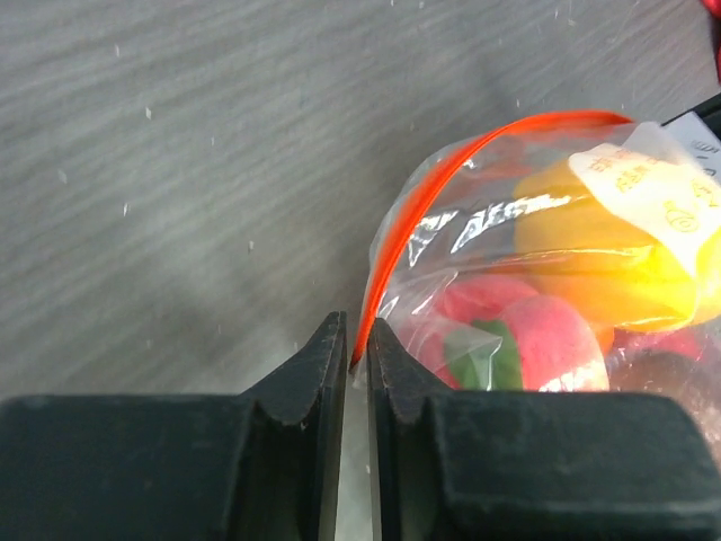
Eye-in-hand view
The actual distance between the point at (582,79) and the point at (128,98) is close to 0.315 metres.
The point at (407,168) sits 0.252 metres from the camera.
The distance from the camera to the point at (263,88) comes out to 0.212 metres.
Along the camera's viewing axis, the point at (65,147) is 0.172 metres out.
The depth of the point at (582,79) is 0.334 metres.
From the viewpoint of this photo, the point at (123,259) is 0.181 metres away.
